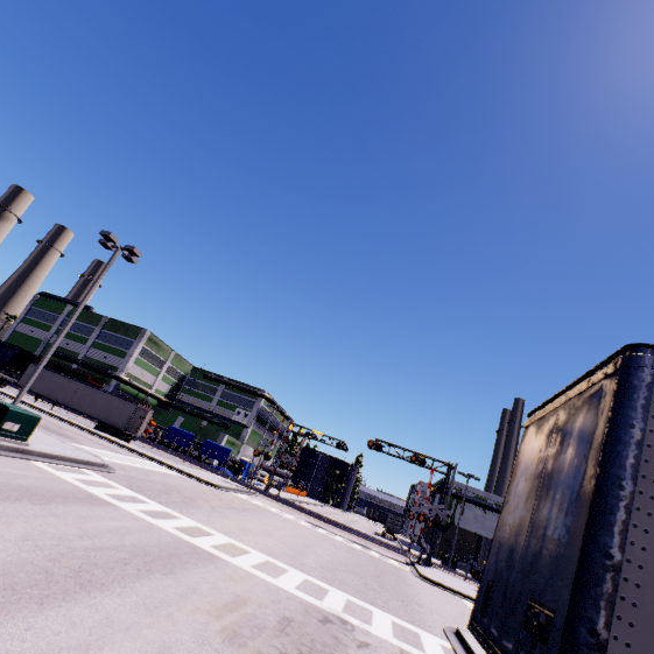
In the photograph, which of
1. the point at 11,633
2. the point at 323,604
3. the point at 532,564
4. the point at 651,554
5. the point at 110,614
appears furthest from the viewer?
the point at 323,604

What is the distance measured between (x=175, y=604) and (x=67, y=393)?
3888cm

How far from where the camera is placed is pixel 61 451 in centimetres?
1466

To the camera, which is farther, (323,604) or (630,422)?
(323,604)

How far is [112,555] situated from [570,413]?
8.42 m

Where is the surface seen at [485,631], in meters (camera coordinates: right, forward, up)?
(1.65, 3.81, -3.20)

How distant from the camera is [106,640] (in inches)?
174

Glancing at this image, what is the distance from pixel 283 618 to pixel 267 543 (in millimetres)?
7689

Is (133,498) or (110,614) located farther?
(133,498)

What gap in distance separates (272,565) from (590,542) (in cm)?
1124

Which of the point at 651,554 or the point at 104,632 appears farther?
the point at 104,632

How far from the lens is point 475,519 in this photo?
5245 centimetres

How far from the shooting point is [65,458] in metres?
14.1

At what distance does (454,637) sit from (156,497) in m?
11.9

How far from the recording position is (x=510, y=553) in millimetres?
4018

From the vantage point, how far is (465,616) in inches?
650

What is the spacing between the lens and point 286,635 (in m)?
6.72

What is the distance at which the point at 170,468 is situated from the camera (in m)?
28.0

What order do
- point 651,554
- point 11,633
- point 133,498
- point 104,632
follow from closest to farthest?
1. point 651,554
2. point 11,633
3. point 104,632
4. point 133,498

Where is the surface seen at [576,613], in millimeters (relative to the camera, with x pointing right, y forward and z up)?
(1677, 2486, -1945)

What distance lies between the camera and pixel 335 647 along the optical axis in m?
7.11

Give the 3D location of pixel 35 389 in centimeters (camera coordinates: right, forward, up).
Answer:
(-3051, 3759, -670)

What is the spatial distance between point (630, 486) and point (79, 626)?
20.5 ft
